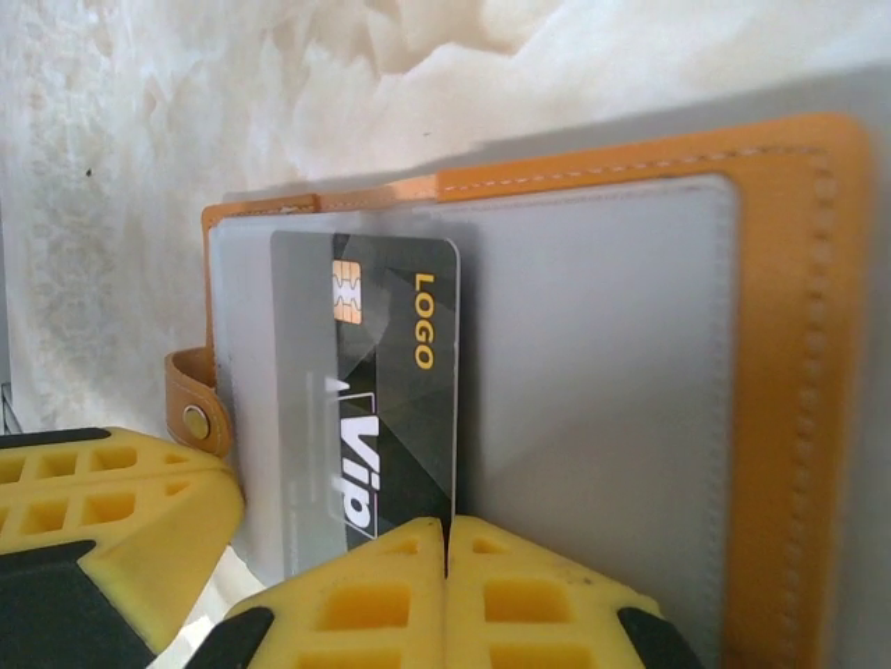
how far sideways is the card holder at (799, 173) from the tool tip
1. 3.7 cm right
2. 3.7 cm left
1. 3.7 cm right

